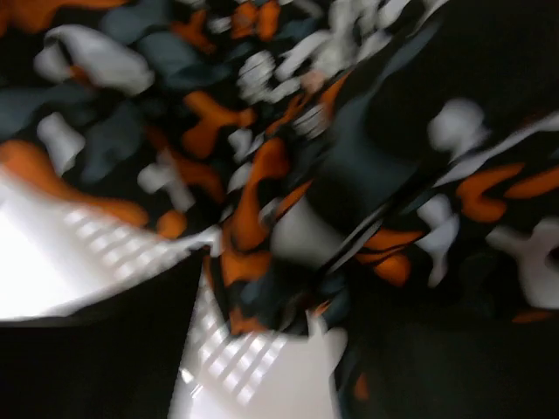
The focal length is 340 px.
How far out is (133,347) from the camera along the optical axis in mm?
71

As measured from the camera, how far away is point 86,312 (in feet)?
0.249

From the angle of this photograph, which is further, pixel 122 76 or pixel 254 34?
pixel 254 34

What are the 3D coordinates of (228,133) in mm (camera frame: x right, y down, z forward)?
(-35, -44, 204)

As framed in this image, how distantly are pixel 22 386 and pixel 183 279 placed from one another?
58mm

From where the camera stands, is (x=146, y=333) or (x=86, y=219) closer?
(x=146, y=333)

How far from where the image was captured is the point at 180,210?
0.554ft

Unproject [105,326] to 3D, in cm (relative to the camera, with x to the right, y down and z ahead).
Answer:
(-3.3, 2.2, 6.2)

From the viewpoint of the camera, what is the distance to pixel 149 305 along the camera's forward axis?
8.2cm

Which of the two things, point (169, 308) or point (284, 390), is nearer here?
point (169, 308)

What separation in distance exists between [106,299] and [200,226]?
8.3 cm

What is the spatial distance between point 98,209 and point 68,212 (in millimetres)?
44

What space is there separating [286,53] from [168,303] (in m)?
0.176

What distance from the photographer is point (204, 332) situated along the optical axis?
0.190m

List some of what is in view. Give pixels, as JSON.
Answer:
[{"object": "shorts", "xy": [262, 175]}]

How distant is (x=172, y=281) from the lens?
0.322 ft

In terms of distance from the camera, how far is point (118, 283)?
184mm

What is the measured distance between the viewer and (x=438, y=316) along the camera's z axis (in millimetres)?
70
